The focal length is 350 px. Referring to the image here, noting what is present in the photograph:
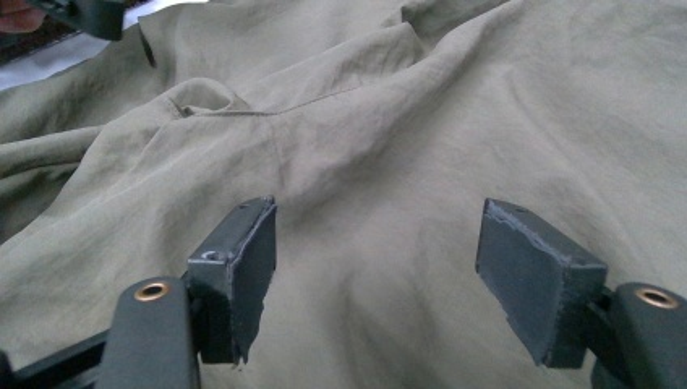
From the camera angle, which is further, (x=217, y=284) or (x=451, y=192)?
(x=451, y=192)

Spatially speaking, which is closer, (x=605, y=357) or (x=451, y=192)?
(x=605, y=357)

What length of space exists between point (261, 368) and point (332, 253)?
0.171ft

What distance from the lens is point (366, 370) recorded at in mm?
125

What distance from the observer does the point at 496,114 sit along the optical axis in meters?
0.19

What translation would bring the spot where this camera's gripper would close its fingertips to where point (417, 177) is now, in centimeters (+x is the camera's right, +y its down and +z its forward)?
(2.7, -1.5, 5.8)

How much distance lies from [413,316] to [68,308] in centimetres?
14.4

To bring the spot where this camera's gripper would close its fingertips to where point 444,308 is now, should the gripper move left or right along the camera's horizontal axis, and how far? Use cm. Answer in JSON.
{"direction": "right", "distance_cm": 3.0}

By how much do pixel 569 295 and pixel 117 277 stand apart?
0.16m

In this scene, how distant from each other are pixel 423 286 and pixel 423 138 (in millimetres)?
80

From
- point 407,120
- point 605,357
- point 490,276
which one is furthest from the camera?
point 407,120

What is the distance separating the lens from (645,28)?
0.21m

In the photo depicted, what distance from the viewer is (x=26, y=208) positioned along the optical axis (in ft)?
0.63

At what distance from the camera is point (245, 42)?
26.2 cm

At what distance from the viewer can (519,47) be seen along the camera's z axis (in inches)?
8.56

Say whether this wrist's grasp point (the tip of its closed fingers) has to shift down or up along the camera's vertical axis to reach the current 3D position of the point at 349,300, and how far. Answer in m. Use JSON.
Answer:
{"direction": "down", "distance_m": 0.036}

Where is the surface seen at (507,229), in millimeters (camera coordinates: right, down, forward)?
(40, 9, 86)

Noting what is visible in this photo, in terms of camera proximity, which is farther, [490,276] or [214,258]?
[490,276]

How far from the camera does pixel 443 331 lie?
5.08 inches

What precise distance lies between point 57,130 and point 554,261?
0.29 m

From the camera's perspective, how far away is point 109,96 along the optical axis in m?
0.24

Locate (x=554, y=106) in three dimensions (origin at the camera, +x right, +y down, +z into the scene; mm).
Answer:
(113, -47, 186)

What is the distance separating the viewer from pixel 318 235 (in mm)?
159

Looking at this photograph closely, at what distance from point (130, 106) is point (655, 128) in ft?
0.99

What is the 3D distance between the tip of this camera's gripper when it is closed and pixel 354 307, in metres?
0.05

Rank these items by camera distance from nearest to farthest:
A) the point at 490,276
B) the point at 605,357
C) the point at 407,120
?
the point at 605,357
the point at 490,276
the point at 407,120

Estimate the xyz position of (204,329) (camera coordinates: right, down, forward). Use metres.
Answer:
(-0.026, 0.026, 0.067)
